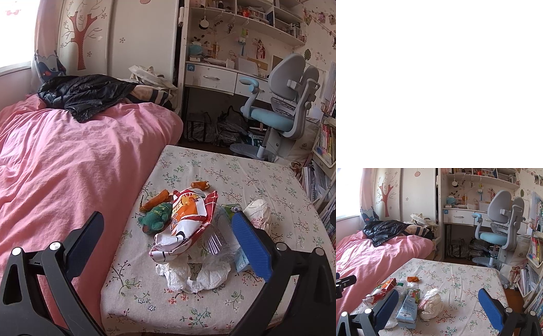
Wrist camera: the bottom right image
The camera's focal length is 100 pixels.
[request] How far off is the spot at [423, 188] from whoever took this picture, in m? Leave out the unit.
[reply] 1.163
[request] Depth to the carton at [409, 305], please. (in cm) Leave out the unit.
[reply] 21.8
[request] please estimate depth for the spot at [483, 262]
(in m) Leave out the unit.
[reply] 1.055
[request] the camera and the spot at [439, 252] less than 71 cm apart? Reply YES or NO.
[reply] NO
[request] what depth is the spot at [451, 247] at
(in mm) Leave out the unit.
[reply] 1607
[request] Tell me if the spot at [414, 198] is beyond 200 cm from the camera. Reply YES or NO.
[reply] NO
